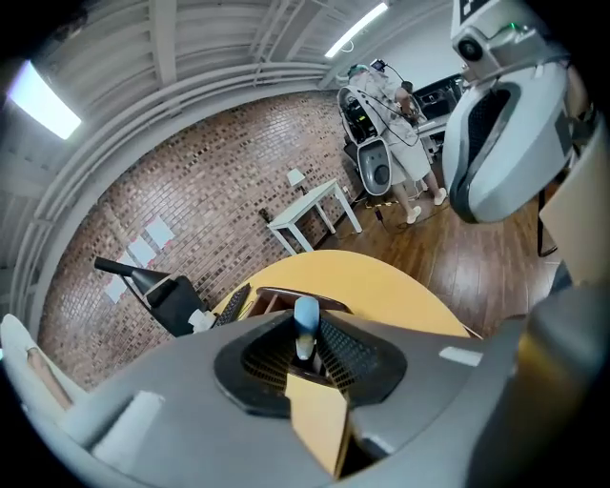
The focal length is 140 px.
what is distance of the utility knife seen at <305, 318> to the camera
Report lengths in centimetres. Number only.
9.7
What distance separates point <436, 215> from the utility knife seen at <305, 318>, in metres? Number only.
1.775
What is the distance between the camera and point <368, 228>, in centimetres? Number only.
180.5
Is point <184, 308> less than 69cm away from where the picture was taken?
No.
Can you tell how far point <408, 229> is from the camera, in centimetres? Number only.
132.3
